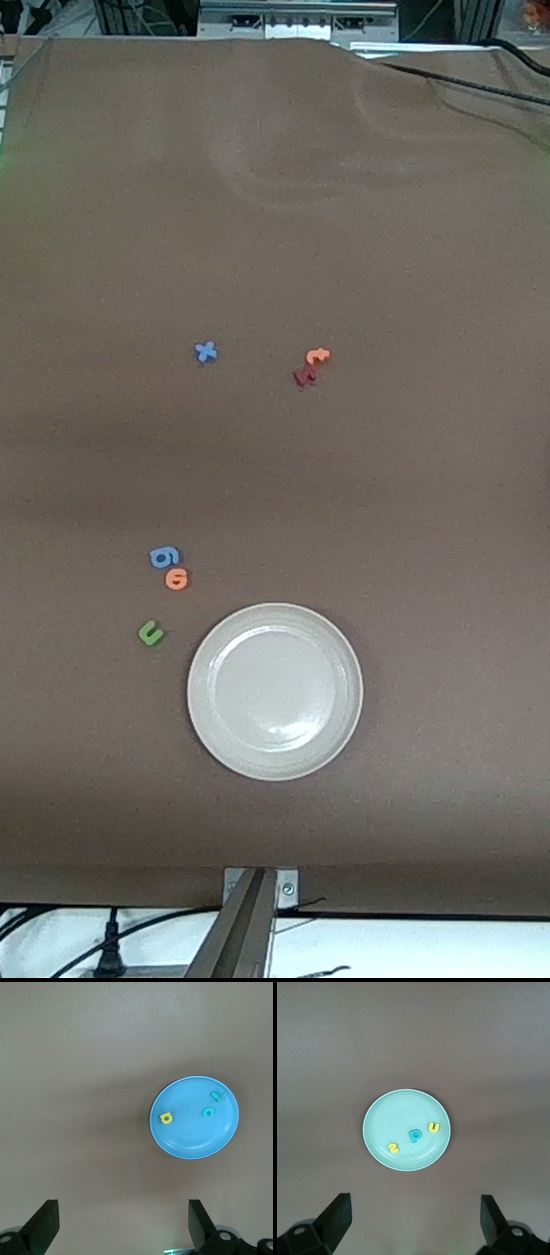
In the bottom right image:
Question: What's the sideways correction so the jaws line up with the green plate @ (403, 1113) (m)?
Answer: 0.054 metres to the left

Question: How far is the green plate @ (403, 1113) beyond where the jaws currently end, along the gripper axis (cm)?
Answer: about 35.1 centimetres

